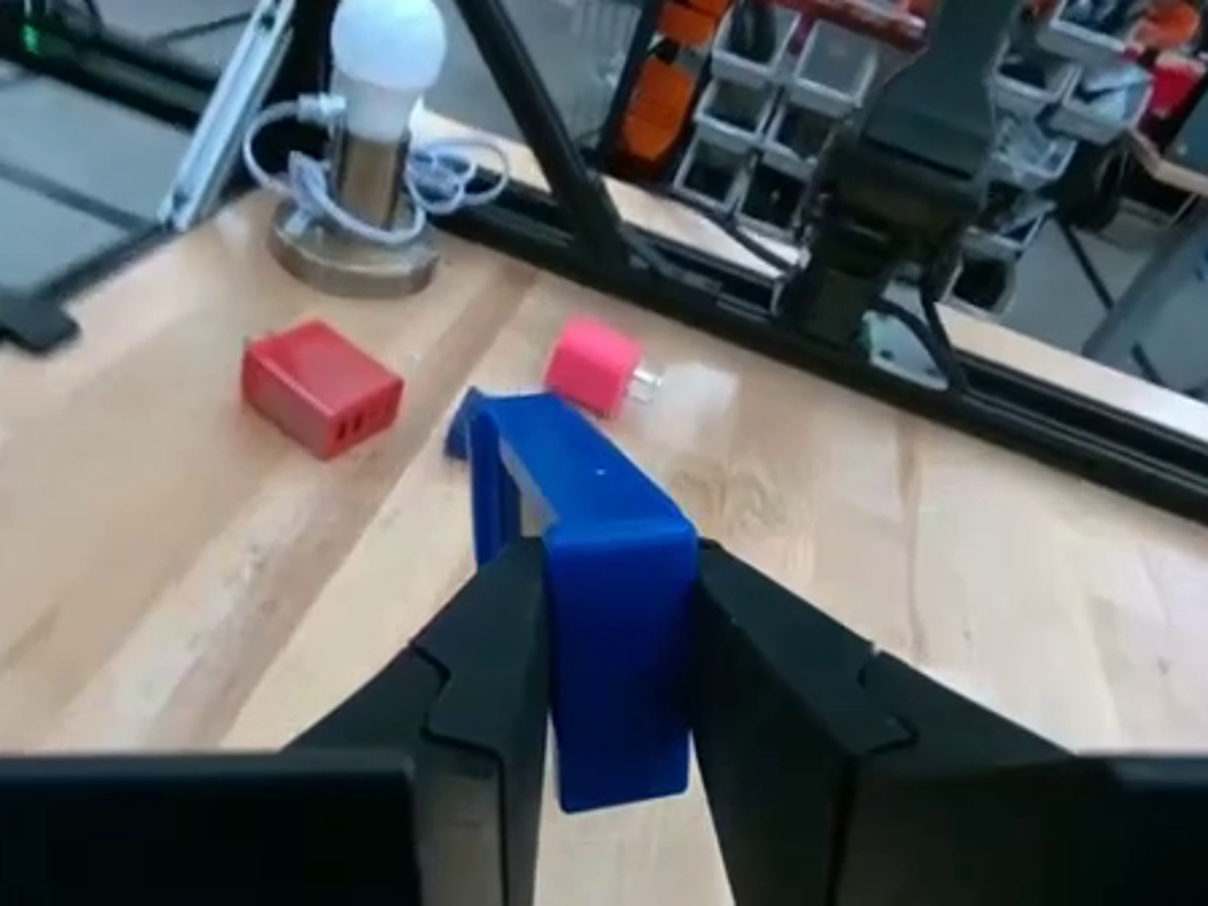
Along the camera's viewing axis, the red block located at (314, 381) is 37 centimeters out.
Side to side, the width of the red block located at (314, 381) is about 7 centimeters.
